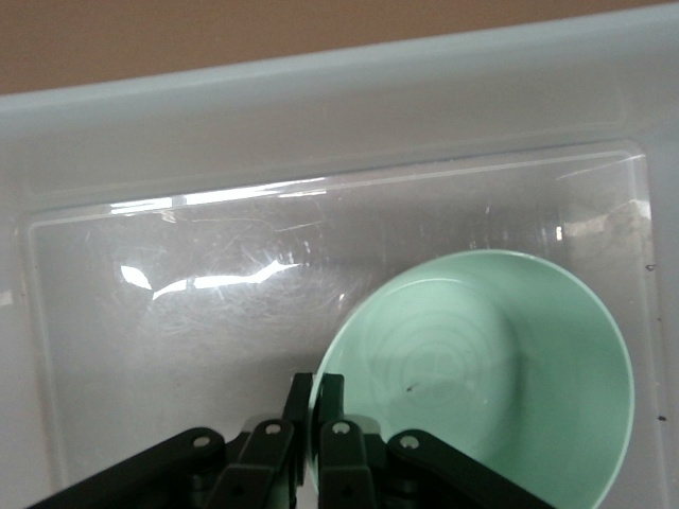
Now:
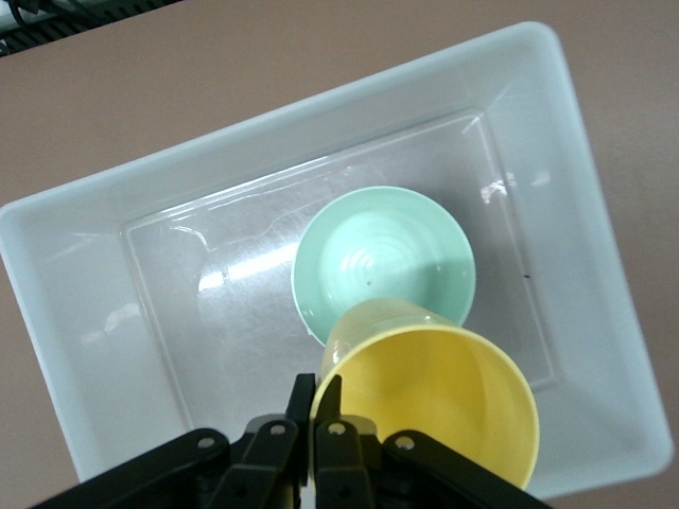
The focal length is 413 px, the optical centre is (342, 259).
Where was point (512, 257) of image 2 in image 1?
[644, 384]
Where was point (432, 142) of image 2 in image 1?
[553, 181]
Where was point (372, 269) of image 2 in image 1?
[422, 365]
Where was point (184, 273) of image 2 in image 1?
[111, 313]
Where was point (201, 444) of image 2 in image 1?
on the gripper
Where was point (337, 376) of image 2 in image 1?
on the gripper
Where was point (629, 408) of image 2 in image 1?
out of view
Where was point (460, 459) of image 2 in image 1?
on the gripper
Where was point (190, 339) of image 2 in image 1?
[101, 423]
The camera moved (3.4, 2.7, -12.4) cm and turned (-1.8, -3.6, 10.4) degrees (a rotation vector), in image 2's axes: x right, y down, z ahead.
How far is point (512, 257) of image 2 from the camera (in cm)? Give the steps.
In image 1: (644, 384)
Lens distortion: small
Corrected for the turn = (644, 384) rotated by (1.8, 3.6, -10.4) degrees = (701, 315)
Shift in x = 701 - 512 = 189 px
Pixels from centre = 701 - 342 = 359 px
Depth = (focal length · move right - pixels from centre · move ahead) / shift = (413 · 3.4 - 359 · (-12.4)) / 189 = (1404.2 - (-4451.6)) / 189 = 5855.8 / 189 = 31.0 cm
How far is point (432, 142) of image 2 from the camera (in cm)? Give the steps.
In image 1: (553, 181)
Lens distortion: small
Corrected for the turn = (553, 181) rotated by (1.8, 3.6, -10.4) degrees = (569, 124)
Shift in x = 569 - 432 = 137 px
Pixels from centre = 569 - 342 = 227 px
Depth = (focal length · move right - pixels from centre · move ahead) / shift = (413 · 3.4 - 227 · (-12.4)) / 137 = (1404.2 - (-2814.8)) / 137 = 4219 / 137 = 30.8 cm
